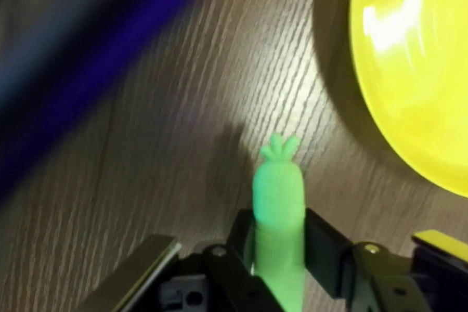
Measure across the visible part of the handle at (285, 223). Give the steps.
Actual size ≈ 2.0 cm
Endpoints: (254, 223), (304, 224)
Size in the image = √((304 - 254)² + (224 - 223)²) = 50 px
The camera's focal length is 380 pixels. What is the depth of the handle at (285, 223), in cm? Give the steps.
Depth = focal length × actual size / size in the image = 380 × 2.0 / 50 = 15.2 cm
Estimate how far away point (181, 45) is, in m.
0.17
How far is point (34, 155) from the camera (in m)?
0.17
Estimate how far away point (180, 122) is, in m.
0.18
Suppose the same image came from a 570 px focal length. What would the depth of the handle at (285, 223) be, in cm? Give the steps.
Depth = focal length × actual size / size in the image = 570 × 2.0 / 50 = 22.8 cm
